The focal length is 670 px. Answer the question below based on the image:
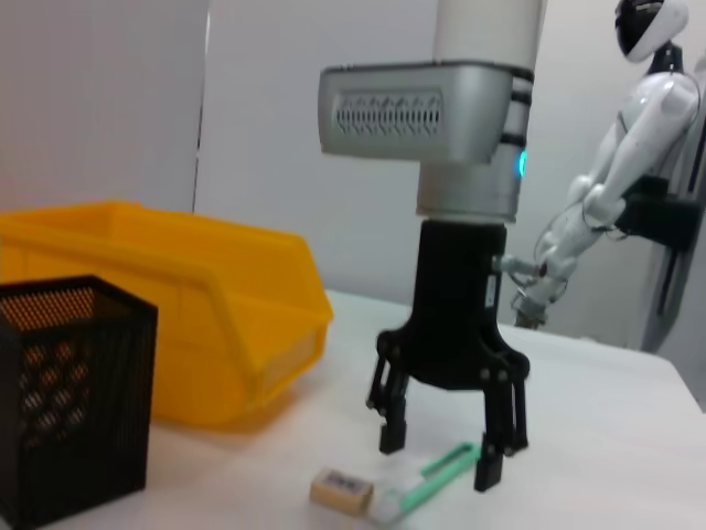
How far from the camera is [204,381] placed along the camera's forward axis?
43.9 centimetres

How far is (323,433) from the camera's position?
0.47 metres

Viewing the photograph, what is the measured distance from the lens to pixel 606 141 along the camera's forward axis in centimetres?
203.2

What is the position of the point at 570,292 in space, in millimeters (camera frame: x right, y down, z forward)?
(810, 88, 2430)

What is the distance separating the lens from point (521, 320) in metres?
2.04

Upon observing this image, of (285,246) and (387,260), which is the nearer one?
(285,246)

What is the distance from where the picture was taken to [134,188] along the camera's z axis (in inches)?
30.07

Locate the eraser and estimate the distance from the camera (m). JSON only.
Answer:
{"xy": [340, 490], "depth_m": 0.384}

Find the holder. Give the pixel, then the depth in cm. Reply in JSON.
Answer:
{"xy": [70, 399], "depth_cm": 33.0}

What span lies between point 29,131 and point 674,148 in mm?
1631

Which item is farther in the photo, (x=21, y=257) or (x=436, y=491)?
(x=21, y=257)

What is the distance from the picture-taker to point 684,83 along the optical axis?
171.8 cm

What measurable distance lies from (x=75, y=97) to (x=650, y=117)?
1.48 metres

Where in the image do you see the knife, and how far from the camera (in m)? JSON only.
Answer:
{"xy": [425, 484], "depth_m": 0.408}

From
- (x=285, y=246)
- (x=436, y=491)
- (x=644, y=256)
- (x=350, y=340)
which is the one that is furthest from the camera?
(x=644, y=256)

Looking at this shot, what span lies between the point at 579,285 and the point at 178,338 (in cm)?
219.1

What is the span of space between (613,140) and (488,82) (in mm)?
1863

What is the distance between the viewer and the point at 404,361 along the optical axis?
1.218ft

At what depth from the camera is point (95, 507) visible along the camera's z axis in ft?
1.18

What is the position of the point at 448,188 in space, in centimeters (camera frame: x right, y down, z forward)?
(5.1, -4.0, 33.4)
